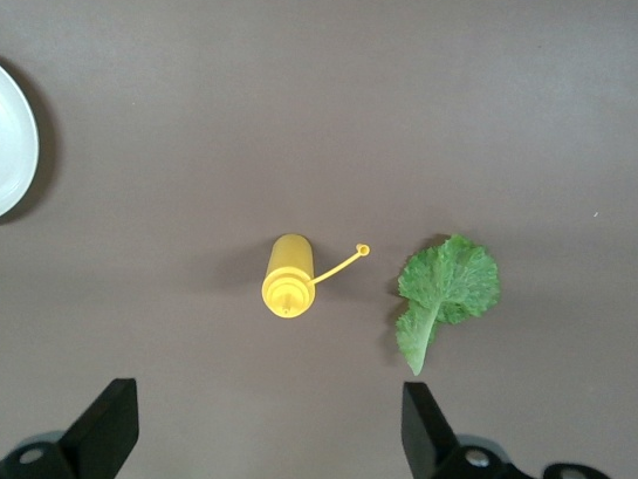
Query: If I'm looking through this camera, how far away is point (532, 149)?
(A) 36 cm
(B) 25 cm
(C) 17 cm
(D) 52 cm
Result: D
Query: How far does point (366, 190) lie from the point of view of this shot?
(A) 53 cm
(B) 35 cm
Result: A
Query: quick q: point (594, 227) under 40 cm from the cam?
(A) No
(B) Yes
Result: A
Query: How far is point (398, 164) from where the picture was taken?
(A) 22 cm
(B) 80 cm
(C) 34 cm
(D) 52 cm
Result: D
